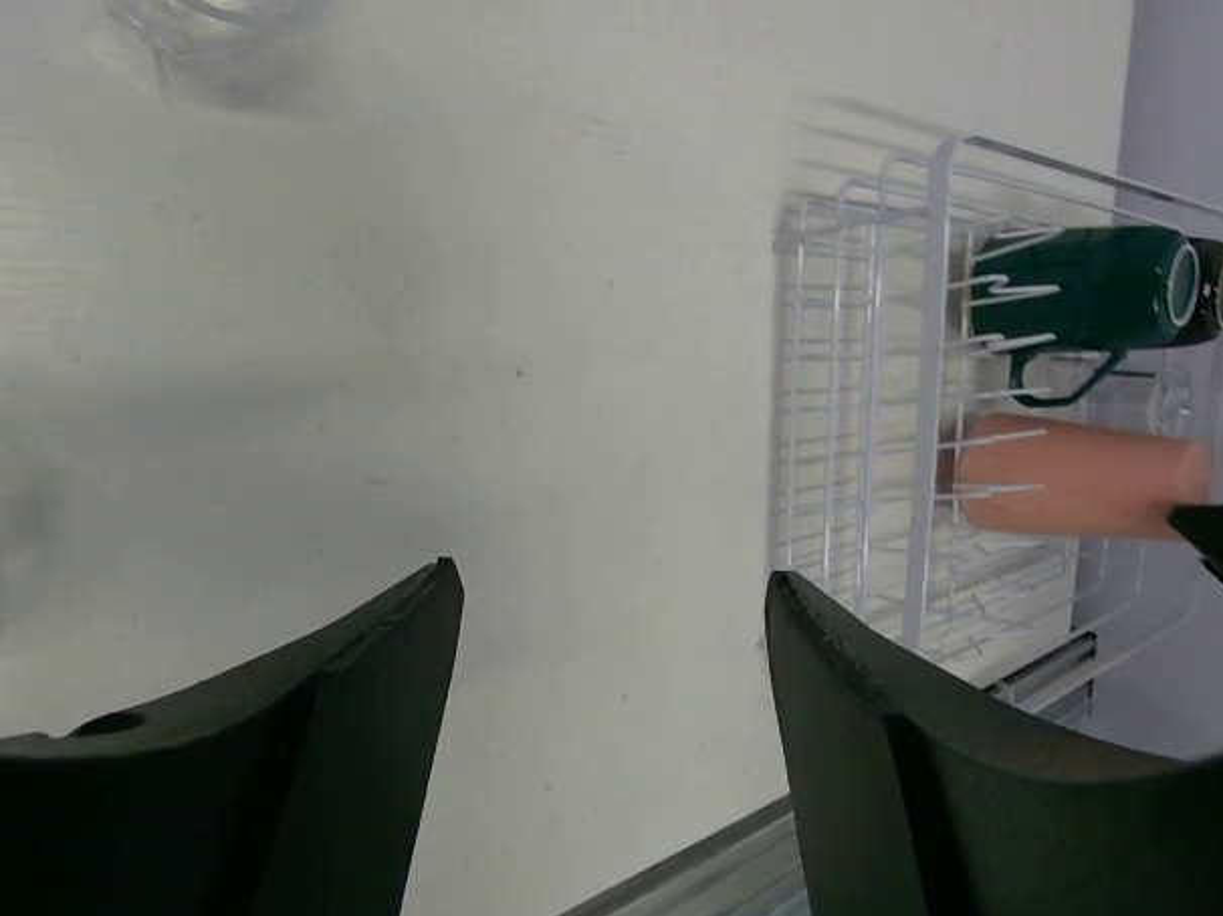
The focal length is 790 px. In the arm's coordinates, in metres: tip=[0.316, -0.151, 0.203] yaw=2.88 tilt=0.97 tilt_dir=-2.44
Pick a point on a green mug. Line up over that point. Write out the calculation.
Green mug: at (1115, 287)
Where the gripper would land: (305, 480)
Offset right in the picture: about 0.426 m
Offset up in the picture: about 0.094 m
Picture right, in the arm's axes = (cos(yaw), sin(yaw)) = (cos(2.88), sin(2.88)) = (-0.966, 0.259)
Picture up, in the arm's axes = (-sin(yaw), cos(yaw)) = (-0.259, -0.966)
Move = offset right * picture right + offset up * picture up = 0.426 * (-0.966, 0.259) + 0.094 * (-0.259, -0.966) = (-0.436, 0.020) m
Goal = tip + move = (0.316, -0.151) + (-0.436, 0.020) = (-0.120, -0.131) m
Distance to move = sqrt((-0.436)^2 + 0.020^2) = 0.436 m
Lined up already (within 0.02 m)? 0.436 >= 0.02, so no
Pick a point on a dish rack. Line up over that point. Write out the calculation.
Dish rack: at (884, 372)
Where the gripper would land: (305, 480)
Offset right in the picture: about 0.363 m
Offset up in the picture: about 0.044 m
Picture right, in the arm's axes = (cos(yaw), sin(yaw)) = (cos(2.88), sin(2.88)) = (-0.966, 0.259)
Picture up, in the arm's axes = (-sin(yaw), cos(yaw)) = (-0.259, -0.966)
Move = offset right * picture right + offset up * picture up = 0.363 * (-0.966, 0.259) + 0.044 * (-0.259, -0.966) = (-0.362, 0.052) m
Goal = tip + move = (0.316, -0.151) + (-0.362, 0.052) = (-0.046, -0.099) m
Distance to move = sqrt((-0.362)^2 + 0.052^2) = 0.366 m
Lined up already (within 0.02 m)? 0.366 >= 0.02, so no
